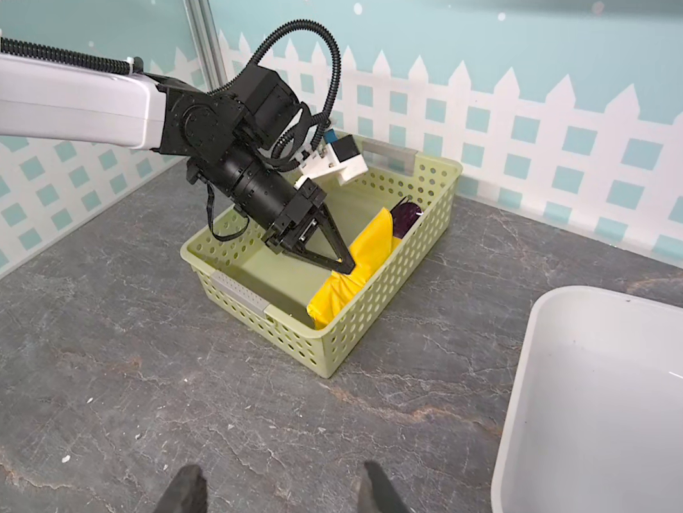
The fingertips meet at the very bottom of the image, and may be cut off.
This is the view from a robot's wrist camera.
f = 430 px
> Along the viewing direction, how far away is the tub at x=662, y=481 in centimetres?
32.8 centimetres
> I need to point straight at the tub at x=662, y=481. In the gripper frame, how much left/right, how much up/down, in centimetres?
29.5 centimetres right; 20.9 centimetres down
